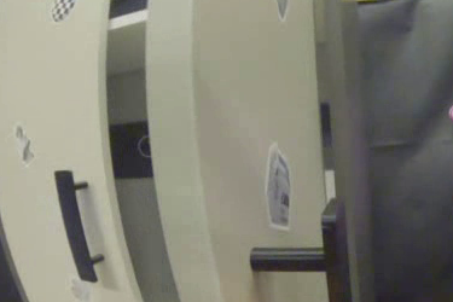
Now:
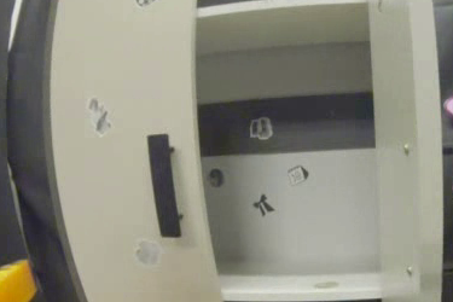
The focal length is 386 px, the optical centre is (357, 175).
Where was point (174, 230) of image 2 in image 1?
[90, 274]
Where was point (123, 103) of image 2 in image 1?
[42, 130]
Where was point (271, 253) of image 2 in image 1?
hidden
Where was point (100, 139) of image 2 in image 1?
[27, 170]
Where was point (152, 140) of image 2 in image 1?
[59, 177]
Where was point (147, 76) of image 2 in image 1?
[61, 101]
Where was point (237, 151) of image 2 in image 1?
hidden
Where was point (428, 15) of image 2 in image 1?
out of view
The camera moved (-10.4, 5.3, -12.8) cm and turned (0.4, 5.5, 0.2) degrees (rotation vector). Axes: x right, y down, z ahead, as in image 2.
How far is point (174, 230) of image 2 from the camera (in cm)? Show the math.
Match in image 1: (90, 274)
Lens distortion: too large to triangulate
Estimated depth ~ 44.3 cm
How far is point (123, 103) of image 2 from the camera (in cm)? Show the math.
Match in image 1: (42, 130)
Lens distortion: too large to triangulate
Estimated depth ~ 44.6 cm
